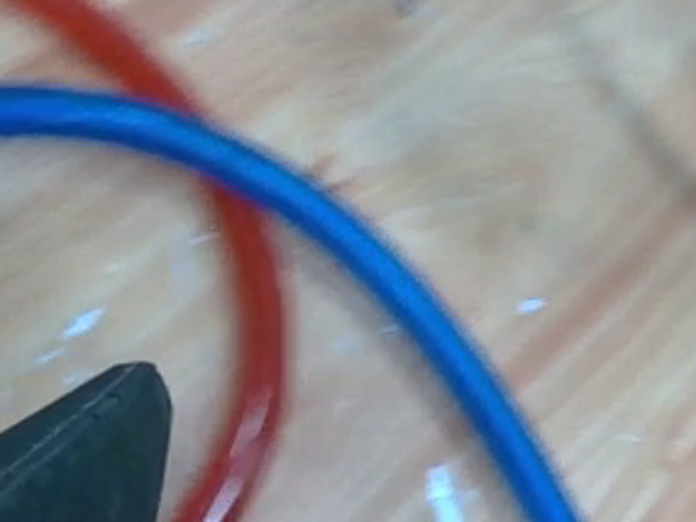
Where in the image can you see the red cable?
[257,298]

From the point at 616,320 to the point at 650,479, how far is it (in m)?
0.049

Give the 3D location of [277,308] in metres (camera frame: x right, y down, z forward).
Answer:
(-0.017, 0.012, 0.273)

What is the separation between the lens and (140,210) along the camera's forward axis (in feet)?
0.906

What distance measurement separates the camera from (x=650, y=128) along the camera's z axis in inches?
13.61

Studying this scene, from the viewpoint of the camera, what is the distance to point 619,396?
1.003 ft

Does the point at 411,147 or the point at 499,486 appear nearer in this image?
the point at 499,486

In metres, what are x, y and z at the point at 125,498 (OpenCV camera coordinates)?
(-0.027, 0.029, 0.131)

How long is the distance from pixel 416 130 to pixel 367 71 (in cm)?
2.2

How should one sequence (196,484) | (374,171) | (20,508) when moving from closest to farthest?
(20,508) < (196,484) < (374,171)

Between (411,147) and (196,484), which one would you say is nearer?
(196,484)

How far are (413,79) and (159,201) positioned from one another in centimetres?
8.8

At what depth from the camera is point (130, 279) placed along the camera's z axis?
10.58 inches

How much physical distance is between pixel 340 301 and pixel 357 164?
4.2 centimetres

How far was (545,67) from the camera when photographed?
13.33 inches

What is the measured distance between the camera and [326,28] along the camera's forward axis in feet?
1.031

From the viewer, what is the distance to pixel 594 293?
1.033 feet

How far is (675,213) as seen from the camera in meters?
0.337
